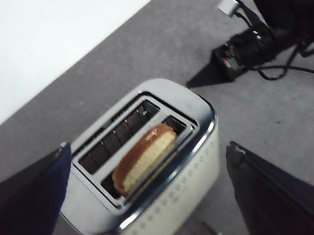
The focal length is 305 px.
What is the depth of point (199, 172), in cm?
45.6
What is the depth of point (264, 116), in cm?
63.0
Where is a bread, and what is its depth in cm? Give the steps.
Location: (144, 158)
Opposite edges: (115, 188), (172, 127)
Size in the image = sqrt((172 - 115)^2 + (188 - 127)^2) = 83 px
Actual size: about 10.7 cm
Depth = focal length * actual size / size in the image = 305 * 10.7 / 83 = 39.3 cm
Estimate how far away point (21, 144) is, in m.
0.711
